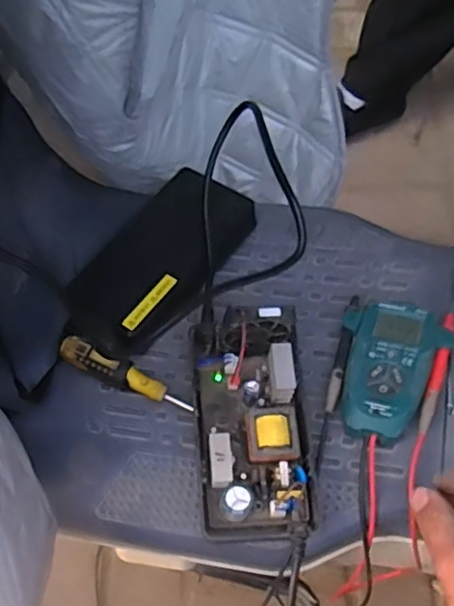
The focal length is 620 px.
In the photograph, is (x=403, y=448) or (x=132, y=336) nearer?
(x=403, y=448)

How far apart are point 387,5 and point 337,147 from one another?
36.4 centimetres

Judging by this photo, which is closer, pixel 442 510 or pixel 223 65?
pixel 442 510

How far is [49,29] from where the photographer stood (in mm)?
428

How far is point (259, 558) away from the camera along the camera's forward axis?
1.440 feet

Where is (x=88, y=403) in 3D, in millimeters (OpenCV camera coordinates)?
(-113, 83, 489)

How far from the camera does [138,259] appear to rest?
0.553m

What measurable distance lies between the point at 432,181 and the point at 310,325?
1.953 feet

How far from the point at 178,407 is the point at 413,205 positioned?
0.655m

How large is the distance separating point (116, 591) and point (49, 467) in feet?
1.023

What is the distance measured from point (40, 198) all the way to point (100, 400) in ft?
0.652

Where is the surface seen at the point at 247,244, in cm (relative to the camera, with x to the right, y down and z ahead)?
(1.6, -4.6, 56.9)

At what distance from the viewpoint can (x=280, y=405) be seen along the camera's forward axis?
1.489 ft

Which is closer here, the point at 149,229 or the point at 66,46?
the point at 66,46

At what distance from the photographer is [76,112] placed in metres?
0.502

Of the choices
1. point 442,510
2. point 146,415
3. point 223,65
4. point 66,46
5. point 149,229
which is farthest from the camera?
point 223,65

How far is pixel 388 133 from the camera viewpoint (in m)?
1.076

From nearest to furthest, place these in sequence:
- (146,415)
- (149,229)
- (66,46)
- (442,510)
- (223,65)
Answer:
(442,510), (66,46), (146,415), (149,229), (223,65)

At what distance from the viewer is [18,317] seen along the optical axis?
464mm

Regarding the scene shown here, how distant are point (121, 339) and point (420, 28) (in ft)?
2.224

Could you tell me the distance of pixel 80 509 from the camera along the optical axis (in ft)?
1.497

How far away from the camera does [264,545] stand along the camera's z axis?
0.439 m

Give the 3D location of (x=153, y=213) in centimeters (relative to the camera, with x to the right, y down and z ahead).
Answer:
(-6.5, -7.2, 56.0)
